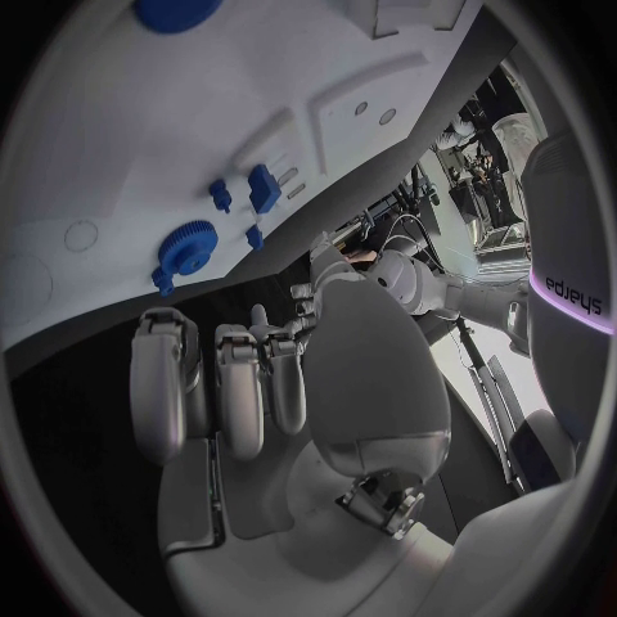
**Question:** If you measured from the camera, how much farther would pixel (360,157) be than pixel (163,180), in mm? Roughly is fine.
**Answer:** about 127 mm

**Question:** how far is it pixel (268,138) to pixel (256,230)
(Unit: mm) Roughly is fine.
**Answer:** about 126 mm

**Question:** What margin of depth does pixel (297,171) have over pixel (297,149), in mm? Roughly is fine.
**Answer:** about 29 mm

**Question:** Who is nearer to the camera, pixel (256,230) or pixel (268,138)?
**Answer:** pixel (268,138)

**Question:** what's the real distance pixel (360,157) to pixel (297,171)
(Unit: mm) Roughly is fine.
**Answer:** about 114 mm

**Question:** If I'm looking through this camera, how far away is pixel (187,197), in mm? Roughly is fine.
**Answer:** about 98 mm

